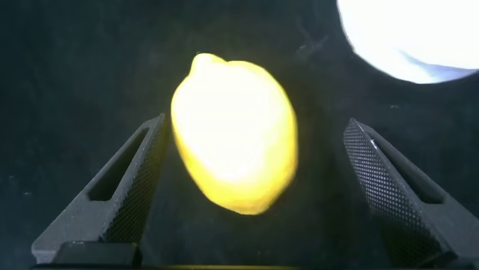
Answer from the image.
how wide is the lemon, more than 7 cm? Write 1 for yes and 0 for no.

0

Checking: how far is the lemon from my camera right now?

About 10.4 cm.

